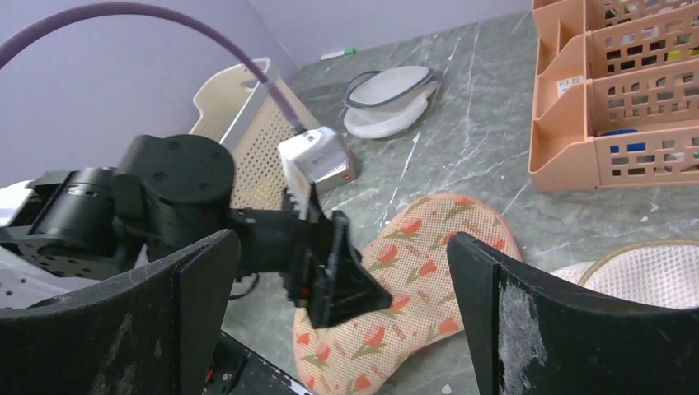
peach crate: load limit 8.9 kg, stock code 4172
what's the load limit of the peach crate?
8.9 kg
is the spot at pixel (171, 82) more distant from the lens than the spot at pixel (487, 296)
Yes
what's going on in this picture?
a black robot arm reaches over a grey marbled surface with a patterned cloth item, a cream basket, a peach-coloured crate and a few other things on it, while an open gripper shows at the bottom edge.
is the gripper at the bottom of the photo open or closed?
the gripper is open.
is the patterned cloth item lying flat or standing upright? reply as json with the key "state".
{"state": "lying flat"}
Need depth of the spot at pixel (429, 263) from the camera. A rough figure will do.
Around 17 inches
